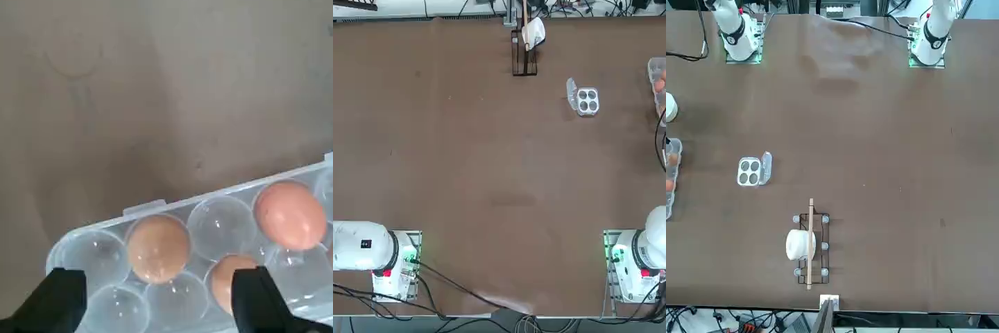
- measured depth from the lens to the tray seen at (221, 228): 0.258m.
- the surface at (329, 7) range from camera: 0.238m.
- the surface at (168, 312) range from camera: 0.269m.
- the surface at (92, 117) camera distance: 0.260m.
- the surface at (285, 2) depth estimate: 0.239m.
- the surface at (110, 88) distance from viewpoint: 0.255m.
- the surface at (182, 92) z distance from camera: 0.254m.
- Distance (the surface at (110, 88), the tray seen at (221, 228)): 0.133m.
